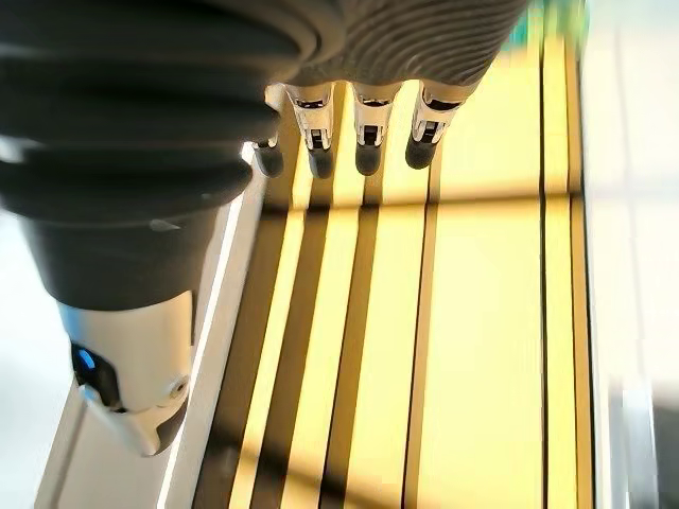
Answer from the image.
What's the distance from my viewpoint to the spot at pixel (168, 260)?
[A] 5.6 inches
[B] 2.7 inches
B

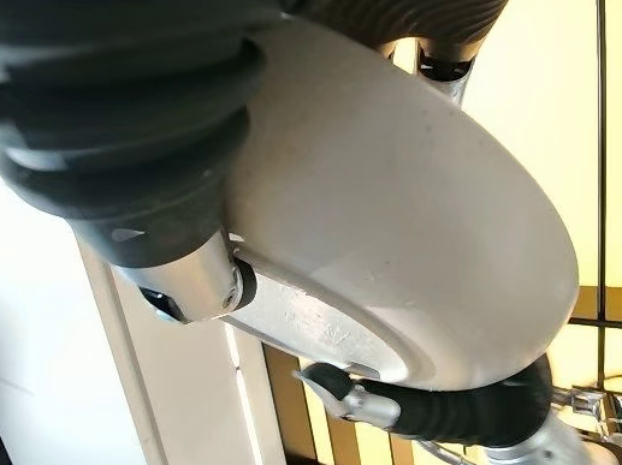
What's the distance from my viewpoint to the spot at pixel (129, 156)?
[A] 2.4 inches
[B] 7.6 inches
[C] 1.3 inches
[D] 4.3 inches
A

